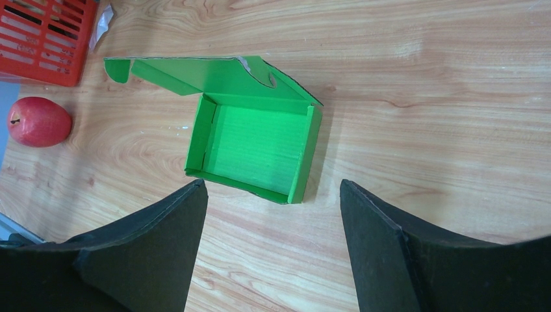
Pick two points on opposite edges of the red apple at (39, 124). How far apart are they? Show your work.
Actual span: about 7.5 cm
Edge pixels: (39, 97), (39, 146)
Span in pixels = 146 - 97 = 49 px
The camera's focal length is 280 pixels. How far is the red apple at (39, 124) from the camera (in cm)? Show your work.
Depth = focal length * actual span / span in pixels = 280 * 7.5 / 49 = 42.9 cm
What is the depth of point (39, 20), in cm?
41.2
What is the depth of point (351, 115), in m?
0.23
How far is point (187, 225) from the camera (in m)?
0.12
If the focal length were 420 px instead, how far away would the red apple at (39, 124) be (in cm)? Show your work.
Depth = focal length * actual span / span in pixels = 420 * 7.5 / 49 = 64.3 cm
